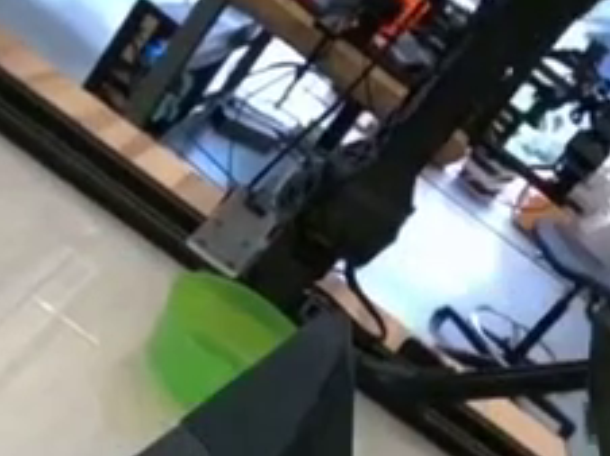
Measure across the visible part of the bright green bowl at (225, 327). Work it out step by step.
Real span ≈ 8.6 cm
Edges: (155, 369), (256, 291)
Span in the image = √((256 − 155)² + (369 − 291)²) = 128 px
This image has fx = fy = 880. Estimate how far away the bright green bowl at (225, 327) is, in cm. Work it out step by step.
Depth = focal length × real span ÷ span in the image = 880 × 8.6 ÷ 128 = 59.1 cm
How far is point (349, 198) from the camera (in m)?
0.689
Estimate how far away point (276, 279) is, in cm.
70.6
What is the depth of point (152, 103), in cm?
210.3
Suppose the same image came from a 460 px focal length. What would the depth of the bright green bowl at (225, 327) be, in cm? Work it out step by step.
Depth = focal length × real span ÷ span in the image = 460 × 8.6 ÷ 128 = 30.9 cm
